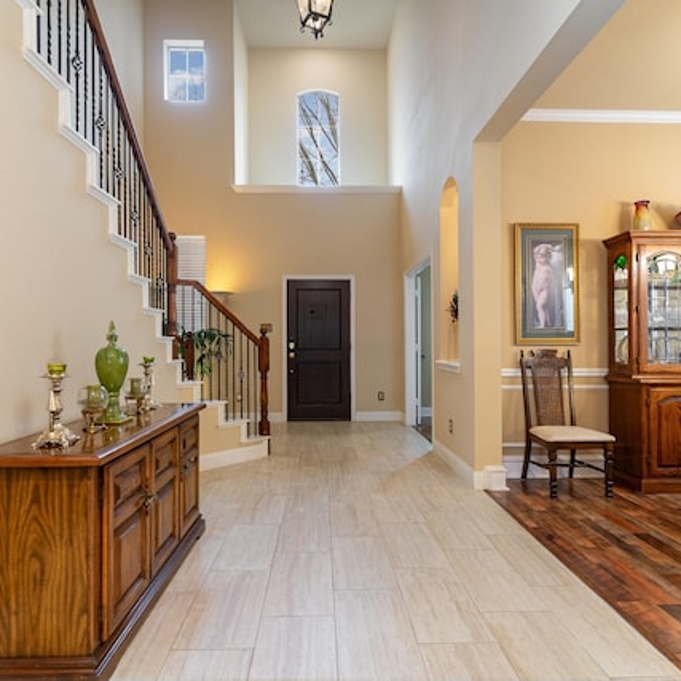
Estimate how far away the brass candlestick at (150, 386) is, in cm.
276.6
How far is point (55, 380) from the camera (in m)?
1.800
